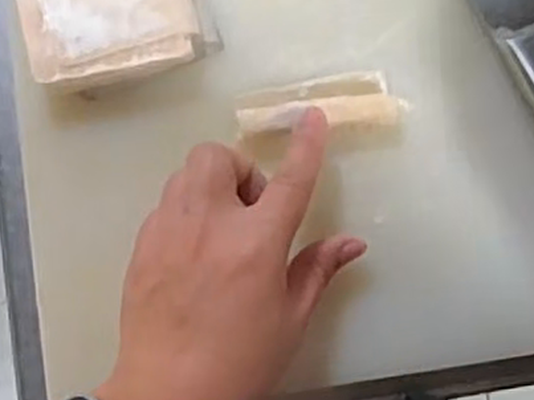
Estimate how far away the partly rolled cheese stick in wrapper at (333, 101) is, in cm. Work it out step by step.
Edge pixels: (235, 116), (405, 102)
True span ≈ 8.5 cm
Span in pixels = √((405 − 235)² + (116 − 102)²) = 171 px
Focal length ≈ 860 px
Distance from the camera = focal length × true span / span in pixels = 860 × 8.5 / 171 = 42.7 cm
